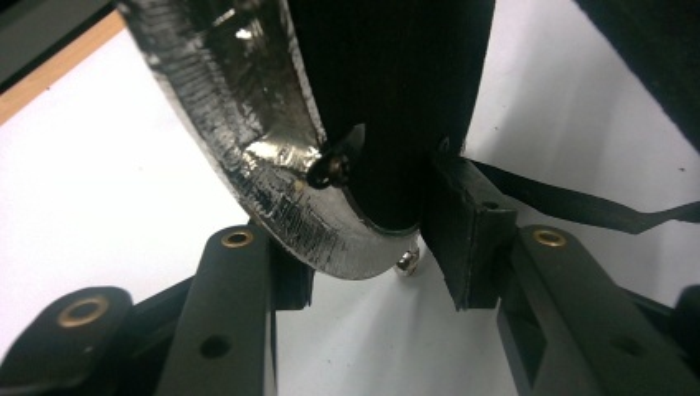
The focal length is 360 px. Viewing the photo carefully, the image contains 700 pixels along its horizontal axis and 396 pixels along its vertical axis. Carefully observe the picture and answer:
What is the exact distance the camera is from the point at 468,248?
81 mm

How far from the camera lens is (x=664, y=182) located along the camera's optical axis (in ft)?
0.457

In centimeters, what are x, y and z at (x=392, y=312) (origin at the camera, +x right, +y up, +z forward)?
(1.6, -4.3, 13.4)

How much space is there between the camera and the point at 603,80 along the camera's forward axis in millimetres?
174

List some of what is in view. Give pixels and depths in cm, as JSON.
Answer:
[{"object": "black bar", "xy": [388, 124], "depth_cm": 8.3}]

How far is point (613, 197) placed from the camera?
14.0cm

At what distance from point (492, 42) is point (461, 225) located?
0.166 m

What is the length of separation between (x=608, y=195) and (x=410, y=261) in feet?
0.273

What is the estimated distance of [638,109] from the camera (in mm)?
160

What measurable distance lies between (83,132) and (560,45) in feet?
0.978

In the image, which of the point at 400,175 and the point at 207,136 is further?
the point at 400,175

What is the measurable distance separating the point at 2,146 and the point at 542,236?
1.091 ft

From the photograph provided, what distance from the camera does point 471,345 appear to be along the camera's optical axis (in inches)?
4.81

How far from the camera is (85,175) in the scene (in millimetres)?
213

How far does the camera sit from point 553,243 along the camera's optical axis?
7.5 centimetres

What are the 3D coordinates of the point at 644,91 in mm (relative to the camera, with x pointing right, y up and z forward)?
(137, 50, 165)

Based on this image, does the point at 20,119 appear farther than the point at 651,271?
Yes

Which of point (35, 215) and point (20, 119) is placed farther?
point (20, 119)
